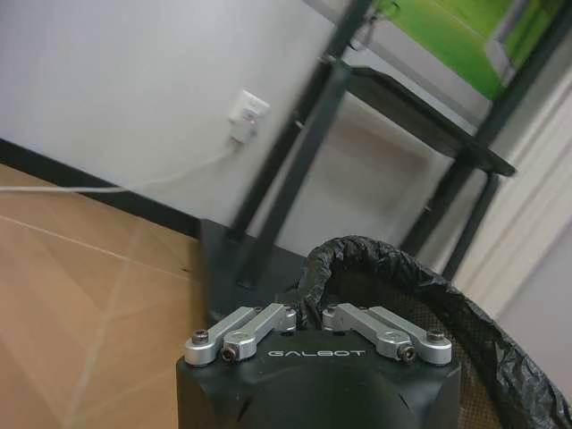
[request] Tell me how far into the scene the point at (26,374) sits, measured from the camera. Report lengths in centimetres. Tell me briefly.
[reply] Measured from the camera, the point at (26,374) is 44cm away.
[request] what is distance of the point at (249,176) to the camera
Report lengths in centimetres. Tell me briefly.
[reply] Measured from the camera, the point at (249,176) is 100cm away.
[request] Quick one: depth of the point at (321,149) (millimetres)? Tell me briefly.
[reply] From where the picture was taken, the point at (321,149) is about 1014mm away.
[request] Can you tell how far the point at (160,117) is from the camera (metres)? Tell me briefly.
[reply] The distance from the camera to the point at (160,117) is 0.89m.
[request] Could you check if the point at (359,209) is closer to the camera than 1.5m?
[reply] yes
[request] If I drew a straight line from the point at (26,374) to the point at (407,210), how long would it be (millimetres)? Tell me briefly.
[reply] The vector from the point at (26,374) to the point at (407,210) has a length of 1048mm.
